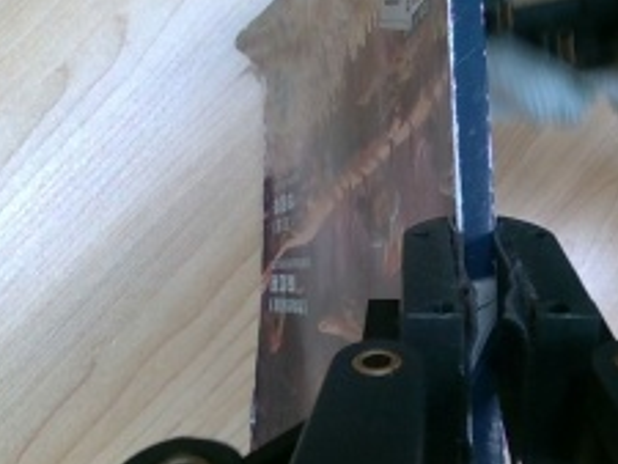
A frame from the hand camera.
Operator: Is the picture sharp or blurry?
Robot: Somewhat blurry
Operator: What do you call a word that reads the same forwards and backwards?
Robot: A palindrome
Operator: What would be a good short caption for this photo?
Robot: Black gripper at a book-like item on wood
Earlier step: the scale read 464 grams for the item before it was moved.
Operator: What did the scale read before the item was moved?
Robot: 464 grams
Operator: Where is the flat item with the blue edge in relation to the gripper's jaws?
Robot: Its blue edge is between the two black jaws.
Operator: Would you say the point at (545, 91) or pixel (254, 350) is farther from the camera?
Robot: Pixel (254, 350)
